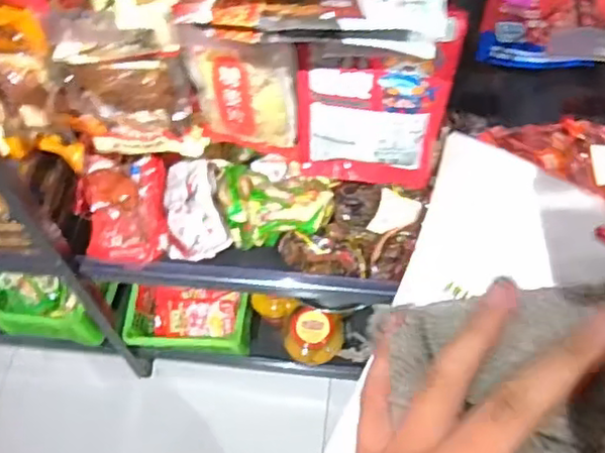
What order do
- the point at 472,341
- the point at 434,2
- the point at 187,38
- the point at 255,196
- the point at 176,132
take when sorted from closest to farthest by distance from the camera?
the point at 472,341 → the point at 434,2 → the point at 187,38 → the point at 176,132 → the point at 255,196

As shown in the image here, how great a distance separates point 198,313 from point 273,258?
340 mm

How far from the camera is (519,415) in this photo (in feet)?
0.714

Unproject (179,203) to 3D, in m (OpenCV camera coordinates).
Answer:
(-0.215, -0.041, 1.140)

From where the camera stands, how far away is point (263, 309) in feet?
4.873

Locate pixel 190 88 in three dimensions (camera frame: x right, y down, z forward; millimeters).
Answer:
(-156, -193, 907)

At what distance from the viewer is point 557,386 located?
21.7 cm

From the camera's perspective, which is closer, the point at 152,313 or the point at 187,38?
the point at 187,38

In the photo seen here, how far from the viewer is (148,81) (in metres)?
0.870

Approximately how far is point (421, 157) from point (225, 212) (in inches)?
14.91

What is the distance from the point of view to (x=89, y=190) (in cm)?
120.5

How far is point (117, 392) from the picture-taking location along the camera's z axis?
1624mm

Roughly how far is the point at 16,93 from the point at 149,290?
2.123ft

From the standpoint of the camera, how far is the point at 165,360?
5.309 ft

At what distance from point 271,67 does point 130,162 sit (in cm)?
42.5

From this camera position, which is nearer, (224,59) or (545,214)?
(545,214)

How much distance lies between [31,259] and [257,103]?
56.1 cm

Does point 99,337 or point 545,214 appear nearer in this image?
point 545,214

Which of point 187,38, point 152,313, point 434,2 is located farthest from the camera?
point 152,313

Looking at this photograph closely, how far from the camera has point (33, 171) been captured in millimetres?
1148

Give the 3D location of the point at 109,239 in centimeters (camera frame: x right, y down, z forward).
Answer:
(-35.4, 2.4, 119.6)

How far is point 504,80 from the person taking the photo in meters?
1.105

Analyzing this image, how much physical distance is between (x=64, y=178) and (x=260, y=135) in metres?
0.477
